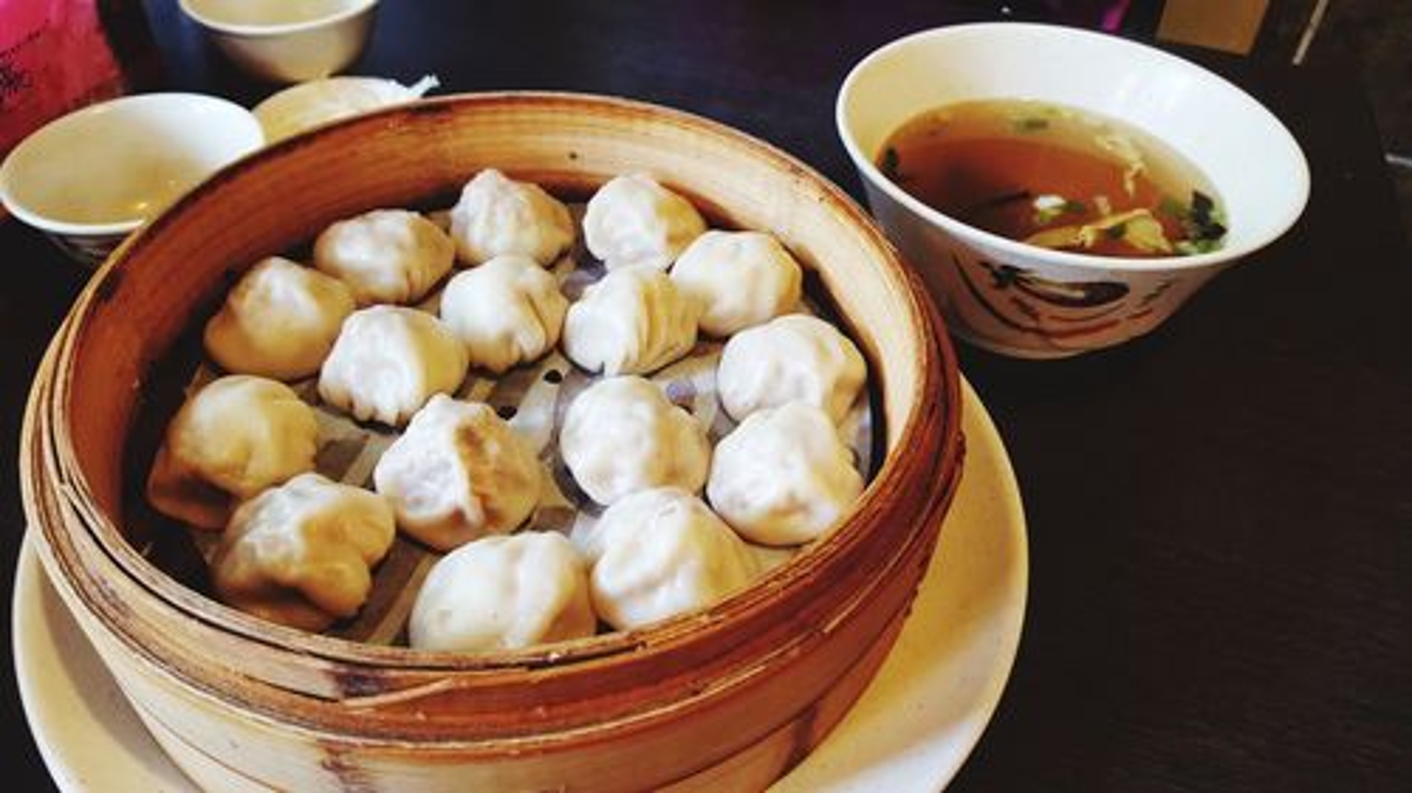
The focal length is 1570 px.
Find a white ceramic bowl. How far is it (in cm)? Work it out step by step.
Position in the image: (1080, 80)
Opposite edges: (848, 148), (1300, 210)
Span in the image = √((1300 − 848)² + (210 − 148)²) = 456 px
True span ≈ 13.6 cm
Distance = focal length × true span / span in the image = 1570 × 13.6 / 456 = 46.8 cm
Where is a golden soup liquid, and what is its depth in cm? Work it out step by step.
Position in the image: (1054, 179)
Opposite edges: (888, 139), (1224, 218)
Span in the image = √((1224 − 888)² + (218 − 139)²) = 345 px
True span ≈ 10.8 cm
Distance = focal length × true span / span in the image = 1570 × 10.8 / 345 = 49.1 cm
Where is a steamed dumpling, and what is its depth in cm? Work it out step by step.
Position in the image: (303, 551)
Opposite edges: (216, 588), (391, 515)
Span in the image = √((391 − 216)² + (588 − 515)²) = 190 px
True span ≈ 4.4 cm
Distance = focal length × true span / span in the image = 1570 × 4.4 / 190 = 36.4 cm
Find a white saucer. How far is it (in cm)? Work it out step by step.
Position in the image: (851, 757)
Opposite edges: (29, 706), (1020, 622)
Span in the image = √((1020 − 29)² + (706 − 622)²) = 995 px
True span ≈ 23.2 cm
Distance = focal length × true span / span in the image = 1570 × 23.2 / 995 = 36.6 cm
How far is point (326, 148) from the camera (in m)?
0.436
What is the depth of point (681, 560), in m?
0.354
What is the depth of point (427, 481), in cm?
38.2
